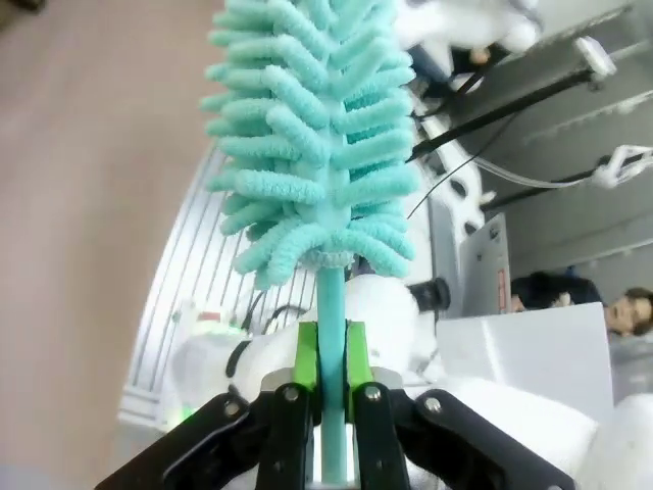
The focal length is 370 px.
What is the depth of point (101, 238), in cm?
41.8
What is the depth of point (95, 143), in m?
0.435
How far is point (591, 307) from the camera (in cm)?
51.9
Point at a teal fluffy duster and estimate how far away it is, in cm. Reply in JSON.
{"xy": [311, 134], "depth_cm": 10.0}
